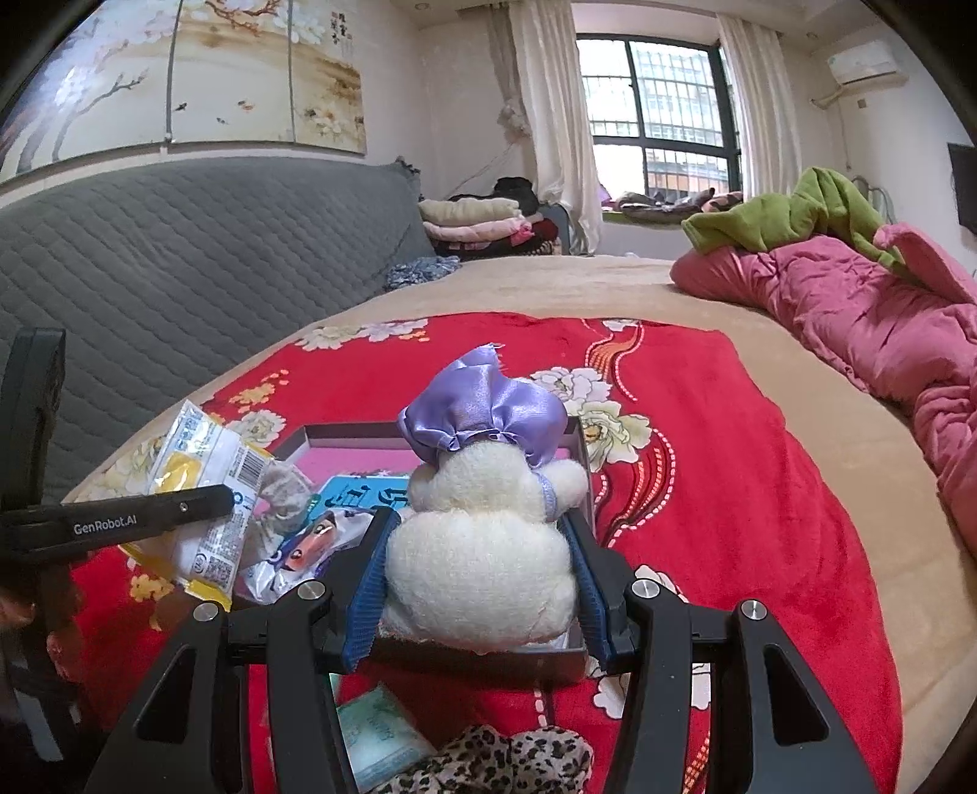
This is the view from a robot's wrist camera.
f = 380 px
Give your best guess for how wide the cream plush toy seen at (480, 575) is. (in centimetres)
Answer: around 5.3 centimetres
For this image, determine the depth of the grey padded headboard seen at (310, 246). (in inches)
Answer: around 38.6 inches
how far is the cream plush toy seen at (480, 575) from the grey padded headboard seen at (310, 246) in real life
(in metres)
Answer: around 1.177 metres
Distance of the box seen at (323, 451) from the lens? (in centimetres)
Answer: around 38.9 centimetres
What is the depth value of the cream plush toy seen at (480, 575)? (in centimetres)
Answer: around 8.8 centimetres
